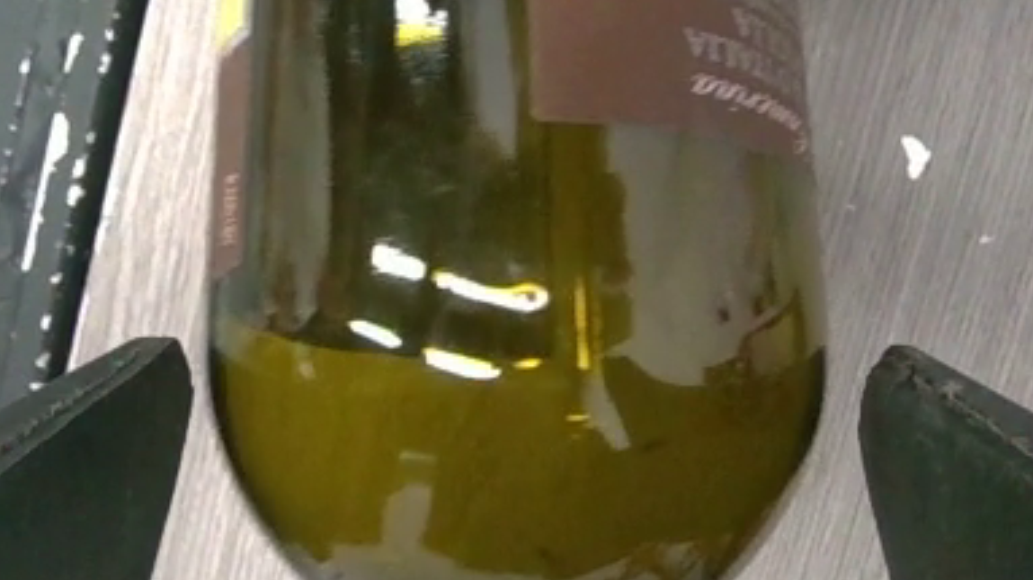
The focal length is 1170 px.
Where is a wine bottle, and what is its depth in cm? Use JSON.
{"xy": [521, 319], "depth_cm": 10.9}
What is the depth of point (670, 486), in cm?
11.2
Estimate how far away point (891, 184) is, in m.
0.29
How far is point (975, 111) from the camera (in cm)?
28.3
